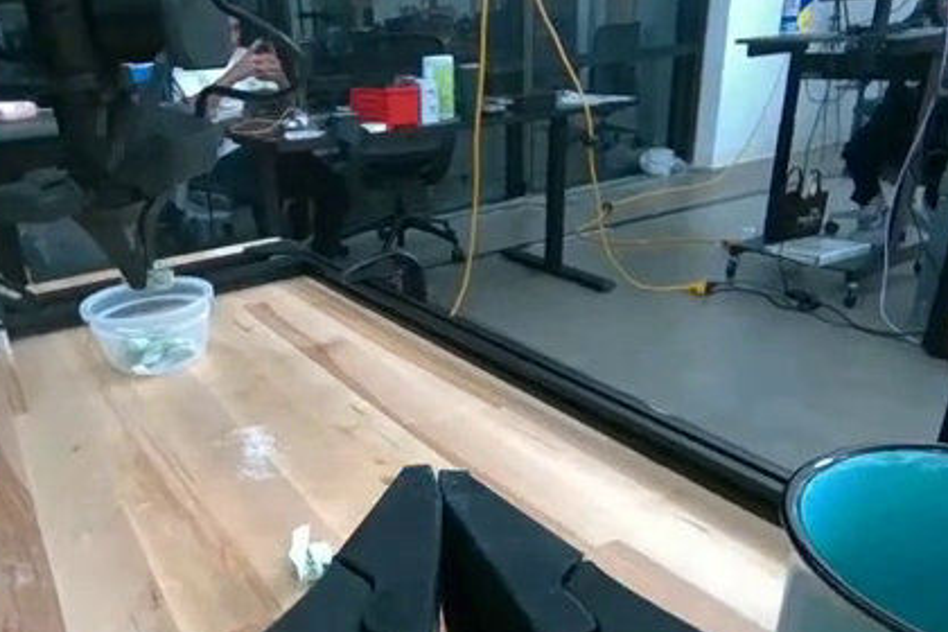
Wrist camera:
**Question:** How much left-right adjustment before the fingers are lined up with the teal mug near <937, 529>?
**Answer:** Right 0.166 m

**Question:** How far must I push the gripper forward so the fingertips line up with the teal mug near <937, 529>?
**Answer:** 0.100 m

